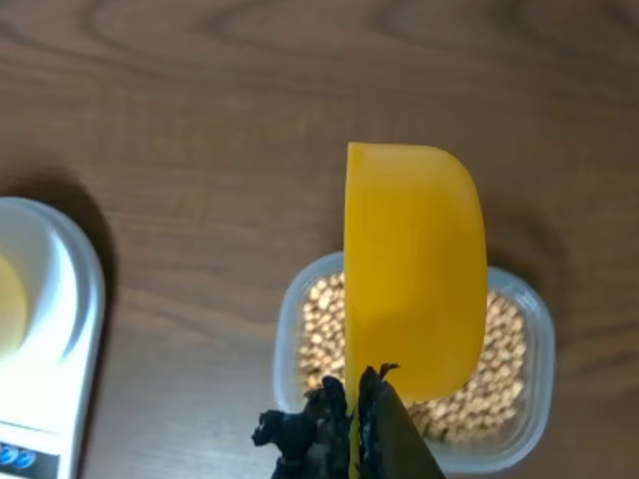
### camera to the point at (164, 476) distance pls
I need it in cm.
39.8 cm

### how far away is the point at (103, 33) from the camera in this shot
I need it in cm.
43.6 cm

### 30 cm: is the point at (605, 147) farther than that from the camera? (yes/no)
yes

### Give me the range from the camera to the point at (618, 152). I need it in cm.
37.4 cm

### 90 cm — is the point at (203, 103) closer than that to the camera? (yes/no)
yes

